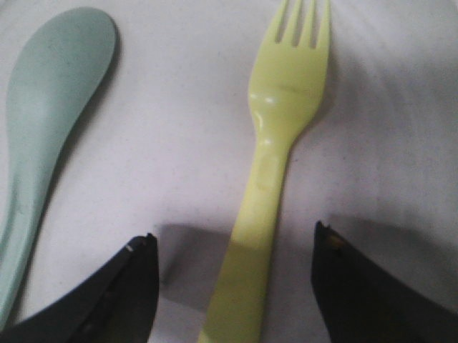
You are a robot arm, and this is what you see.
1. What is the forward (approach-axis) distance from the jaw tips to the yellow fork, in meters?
0.03
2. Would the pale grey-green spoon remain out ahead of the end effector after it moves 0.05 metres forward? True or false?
False.
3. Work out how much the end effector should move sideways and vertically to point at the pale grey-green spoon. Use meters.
0.06 left, 0.06 up
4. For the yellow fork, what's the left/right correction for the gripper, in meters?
0.02 right
